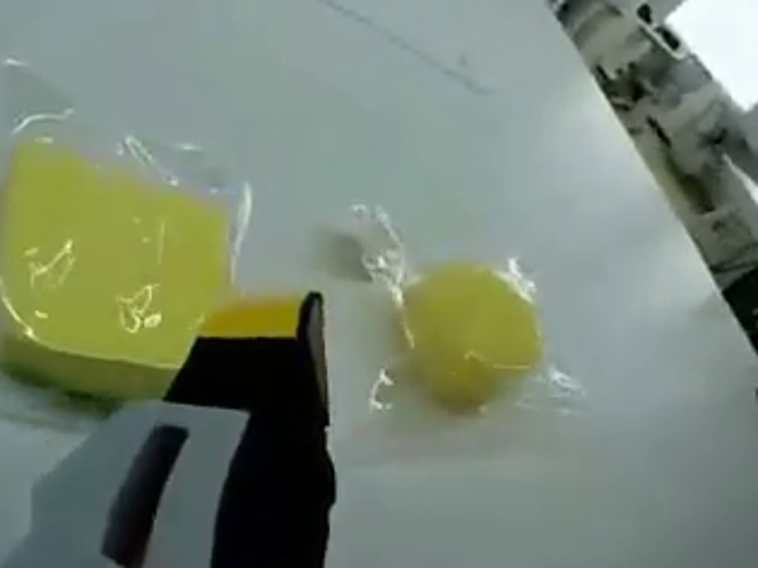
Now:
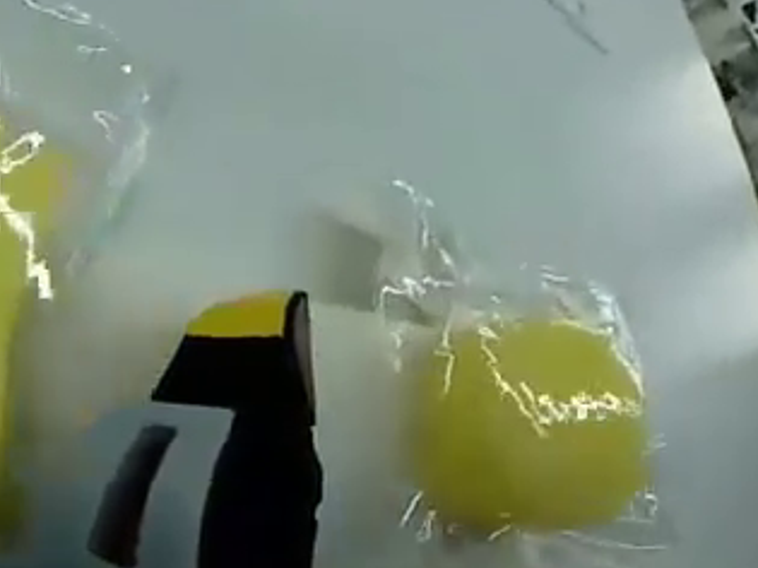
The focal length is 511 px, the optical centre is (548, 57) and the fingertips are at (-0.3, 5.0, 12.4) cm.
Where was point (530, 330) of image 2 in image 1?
[460, 272]
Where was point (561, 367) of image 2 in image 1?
[484, 292]
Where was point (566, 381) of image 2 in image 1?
[489, 300]
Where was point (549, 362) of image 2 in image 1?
[476, 289]
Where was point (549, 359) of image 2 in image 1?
[475, 287]
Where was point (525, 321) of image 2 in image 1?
[456, 267]
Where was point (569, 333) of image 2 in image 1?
[488, 273]
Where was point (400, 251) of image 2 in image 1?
[373, 245]
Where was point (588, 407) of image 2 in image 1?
[507, 315]
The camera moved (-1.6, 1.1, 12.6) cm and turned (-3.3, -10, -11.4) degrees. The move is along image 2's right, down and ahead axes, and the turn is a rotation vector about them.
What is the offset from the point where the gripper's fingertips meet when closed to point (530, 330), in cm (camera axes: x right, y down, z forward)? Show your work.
Match in image 1: (460, 272)
Lens distortion: large, but it has little effect on this depth
With the camera's turn undone = (460, 272) rotated by (3.3, 10, 11.4) degrees = (514, 222)
Disparity in y = 222 - 330 = -108 px
Pixels from centre = 222 - 57 = 165 px
Depth = (focal length * move down - pixels from centre * move ahead) / disparity = (511 * 1.1 - 165 * 12.6) / (-108) = (562.1 - 2079) / (-108) = -1516.9 / (-108) = 14.0 cm
Right of the camera ~ -0.5 cm
Down from the camera ~ 8.3 cm
Offset = (right, down, depth) - fingertips = (-0.5, 8.3, 14.0) - (-0.3, 5.0, 12.4) = (-0.2, 3.3, 1.6) cm
Between the fingers? no
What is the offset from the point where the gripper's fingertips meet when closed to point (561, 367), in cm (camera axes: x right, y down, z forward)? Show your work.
Match in image 1: (484, 292)
Lens distortion: too large to triangulate
Depth ~ 13.3 cm
Right of the camera ~ 0.4 cm
Down from the camera ~ 9.3 cm
Offset = (right, down, depth) - fingertips = (0.4, 9.3, 13.3) - (-0.3, 5.0, 12.4) = (0.7, 4.3, 0.9) cm
Between the fingers? no
